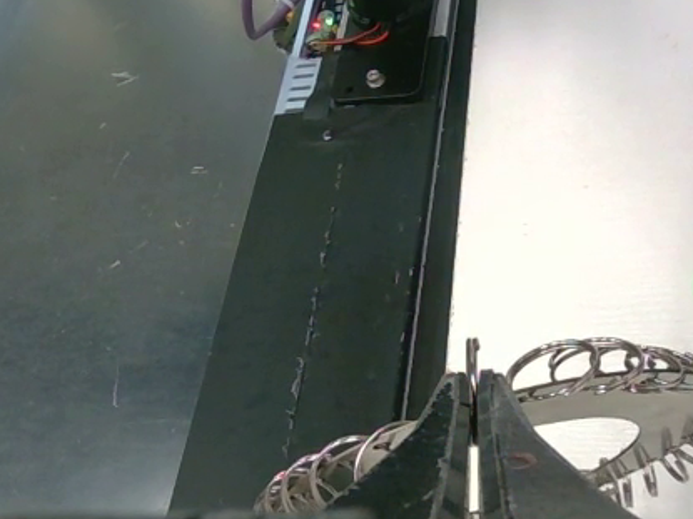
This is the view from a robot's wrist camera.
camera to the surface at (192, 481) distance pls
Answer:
0.439 m
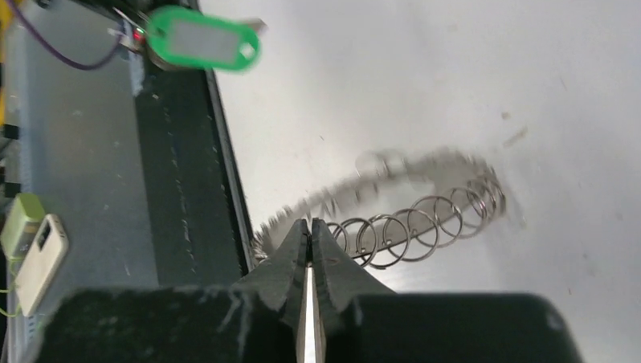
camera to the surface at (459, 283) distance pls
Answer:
0.235 m
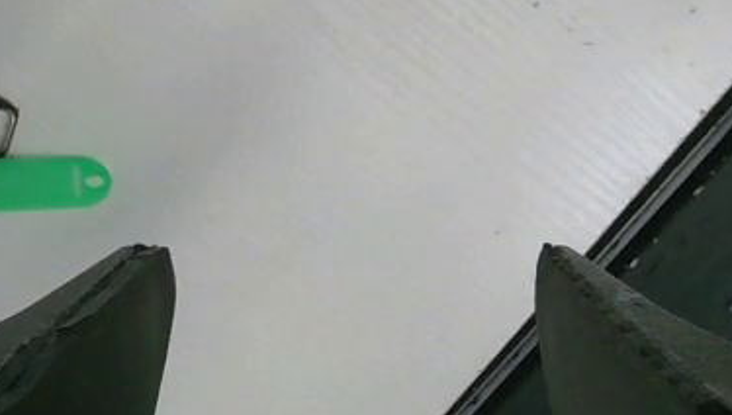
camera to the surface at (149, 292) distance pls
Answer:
0.136 m
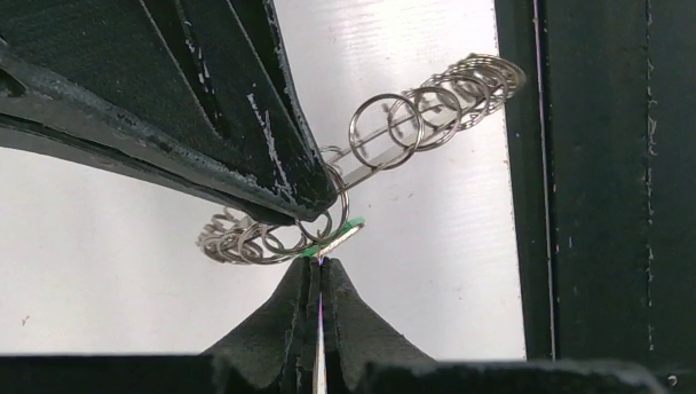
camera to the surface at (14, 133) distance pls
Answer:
0.088 m
